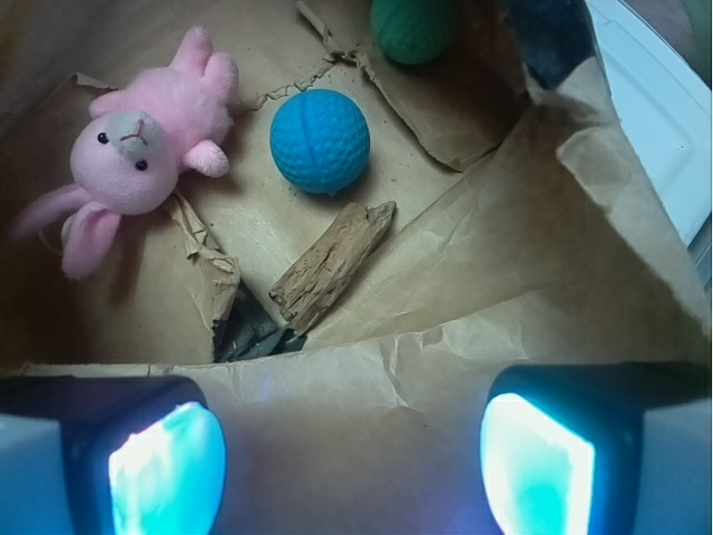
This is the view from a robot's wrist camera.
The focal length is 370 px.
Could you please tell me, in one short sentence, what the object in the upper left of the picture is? It is a pink plush bunny.
From the camera, how far is the blue ball located at 320,142 in centimetres? 13.5
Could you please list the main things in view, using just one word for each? Bunny, balls, chunk, paper, gripper
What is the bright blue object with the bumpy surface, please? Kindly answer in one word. Ball
